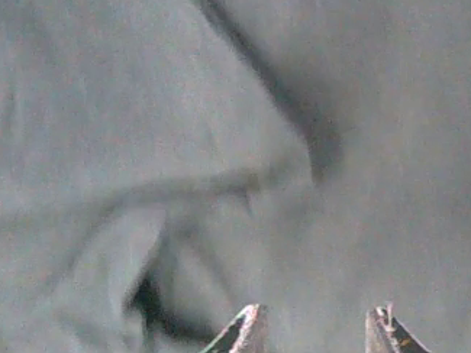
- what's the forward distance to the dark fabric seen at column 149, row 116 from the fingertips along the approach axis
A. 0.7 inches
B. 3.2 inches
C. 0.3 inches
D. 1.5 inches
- B.
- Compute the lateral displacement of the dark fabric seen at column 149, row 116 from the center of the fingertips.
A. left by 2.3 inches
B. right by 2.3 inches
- A.
